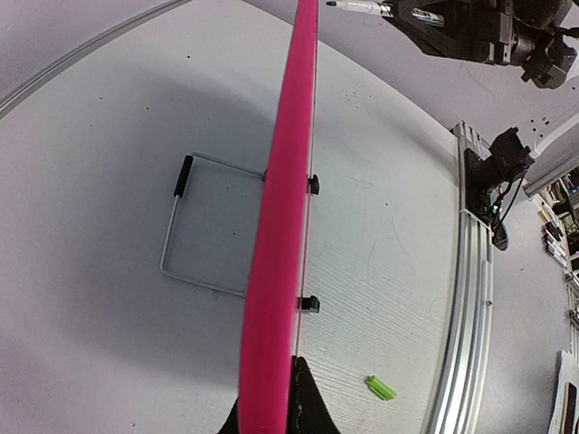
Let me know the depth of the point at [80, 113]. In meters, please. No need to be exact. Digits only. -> 0.33
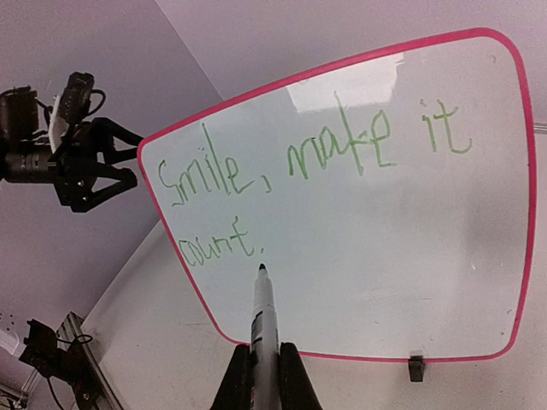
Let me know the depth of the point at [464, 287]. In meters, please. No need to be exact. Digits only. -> 0.20
